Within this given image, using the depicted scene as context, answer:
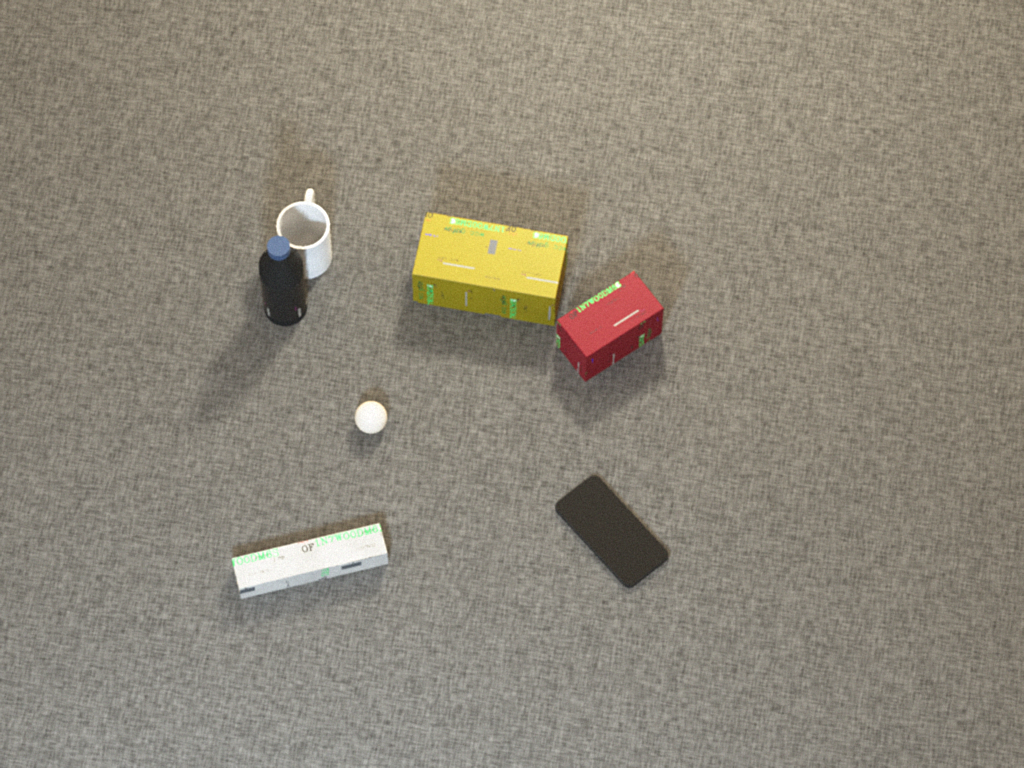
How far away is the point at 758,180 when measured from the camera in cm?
525.1

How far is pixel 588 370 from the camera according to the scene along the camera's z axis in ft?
16.715

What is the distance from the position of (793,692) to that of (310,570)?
2.123 ft

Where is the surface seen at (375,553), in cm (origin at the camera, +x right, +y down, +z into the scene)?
(-17.8, 22.1, 497.9)

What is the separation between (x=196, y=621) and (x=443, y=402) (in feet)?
1.471

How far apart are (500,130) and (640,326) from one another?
387 millimetres

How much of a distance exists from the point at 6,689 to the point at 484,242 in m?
0.869

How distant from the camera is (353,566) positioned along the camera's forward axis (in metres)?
4.990

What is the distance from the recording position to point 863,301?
5.174 meters

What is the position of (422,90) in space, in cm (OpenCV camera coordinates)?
(-12.5, -40.9, 530.7)

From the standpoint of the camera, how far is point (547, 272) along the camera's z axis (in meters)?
5.095

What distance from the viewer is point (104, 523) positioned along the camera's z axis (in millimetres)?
5036

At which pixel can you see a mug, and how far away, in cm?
(307, 234), 520.9 cm

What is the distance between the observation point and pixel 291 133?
207.82 inches

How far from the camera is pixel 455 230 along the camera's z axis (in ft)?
16.799
